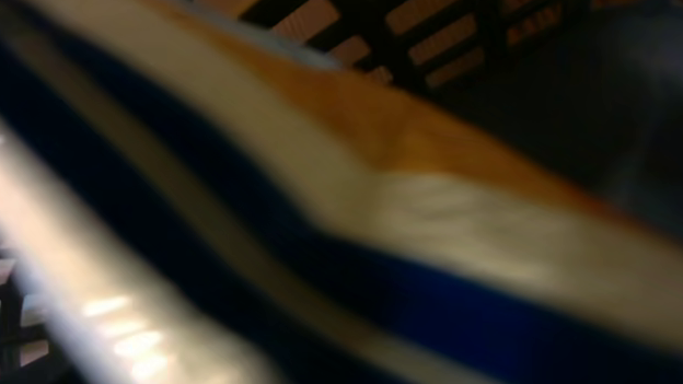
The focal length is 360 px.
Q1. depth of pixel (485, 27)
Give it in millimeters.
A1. 132

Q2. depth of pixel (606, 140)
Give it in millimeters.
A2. 144

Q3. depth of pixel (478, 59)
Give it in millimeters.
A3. 147

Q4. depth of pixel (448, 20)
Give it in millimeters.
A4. 124

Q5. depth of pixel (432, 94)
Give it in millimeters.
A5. 159

